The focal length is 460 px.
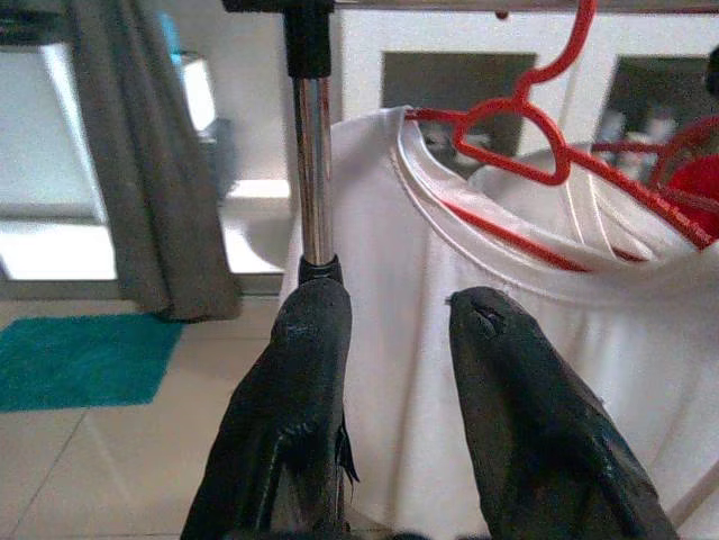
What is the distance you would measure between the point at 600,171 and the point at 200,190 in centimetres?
94.5

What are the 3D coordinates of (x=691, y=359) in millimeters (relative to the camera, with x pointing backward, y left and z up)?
(-247, -177, -47)

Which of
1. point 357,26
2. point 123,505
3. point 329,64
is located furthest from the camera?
point 123,505

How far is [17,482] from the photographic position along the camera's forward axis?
2.980 feet

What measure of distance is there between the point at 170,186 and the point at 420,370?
0.807 m

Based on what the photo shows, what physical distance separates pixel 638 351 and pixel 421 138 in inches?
7.49

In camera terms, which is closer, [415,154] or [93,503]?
[415,154]

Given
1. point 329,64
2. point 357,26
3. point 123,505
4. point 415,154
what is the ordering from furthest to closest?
point 123,505 → point 357,26 → point 415,154 → point 329,64

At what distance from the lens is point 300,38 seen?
0.223 metres

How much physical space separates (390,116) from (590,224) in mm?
179

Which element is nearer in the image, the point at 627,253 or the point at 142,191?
the point at 627,253

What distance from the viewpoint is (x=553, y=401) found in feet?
0.209

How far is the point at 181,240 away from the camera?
3.512 ft

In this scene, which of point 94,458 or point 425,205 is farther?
point 94,458

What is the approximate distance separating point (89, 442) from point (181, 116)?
724 millimetres

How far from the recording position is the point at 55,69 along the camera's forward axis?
39.89 inches

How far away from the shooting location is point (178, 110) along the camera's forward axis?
92.1cm

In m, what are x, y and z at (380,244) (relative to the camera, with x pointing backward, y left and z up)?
(-0.375, -0.013, 0.022)

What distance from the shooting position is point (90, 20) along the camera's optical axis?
80.8cm

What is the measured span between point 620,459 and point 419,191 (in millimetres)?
282

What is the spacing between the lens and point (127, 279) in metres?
1.109

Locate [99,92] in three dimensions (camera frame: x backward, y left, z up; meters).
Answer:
(-0.869, 0.508, 0.343)

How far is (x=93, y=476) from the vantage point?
921 millimetres
